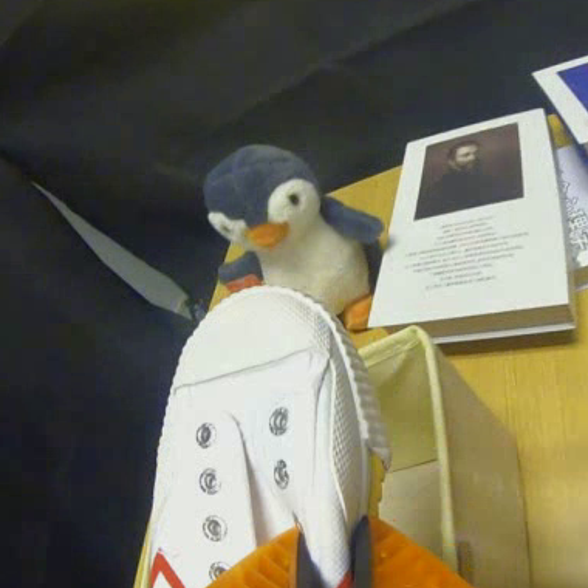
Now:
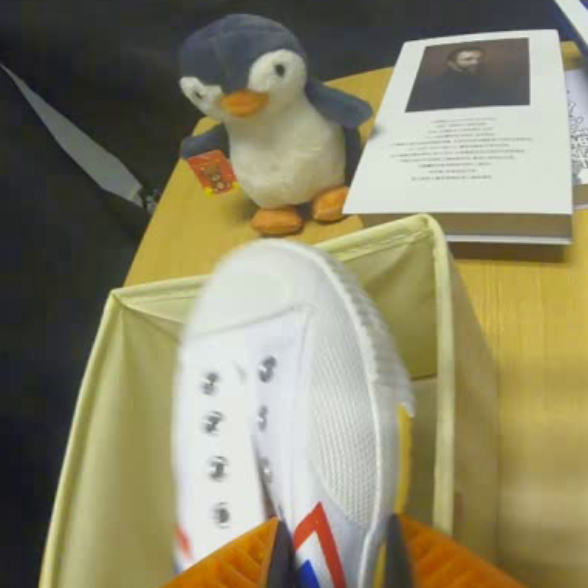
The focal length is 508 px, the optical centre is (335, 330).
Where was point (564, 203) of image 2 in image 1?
[562, 293]
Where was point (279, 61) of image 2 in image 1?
[292, 191]
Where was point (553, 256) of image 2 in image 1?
[562, 339]
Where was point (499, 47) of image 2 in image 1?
[492, 137]
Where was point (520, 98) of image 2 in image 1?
[515, 190]
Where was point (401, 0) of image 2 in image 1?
[399, 94]
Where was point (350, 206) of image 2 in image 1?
[374, 319]
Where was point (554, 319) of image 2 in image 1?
[569, 400]
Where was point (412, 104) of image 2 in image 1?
[419, 210]
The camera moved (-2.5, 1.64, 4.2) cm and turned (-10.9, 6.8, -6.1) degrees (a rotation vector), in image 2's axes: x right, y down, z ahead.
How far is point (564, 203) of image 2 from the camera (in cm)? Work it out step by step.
In image 1: (562, 293)
Lens distortion: too large to triangulate
Depth by eye ~ 30.3 cm
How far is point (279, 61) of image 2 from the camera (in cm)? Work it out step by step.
In image 1: (292, 191)
Lens distortion: too large to triangulate
Depth by eye ~ 33.2 cm
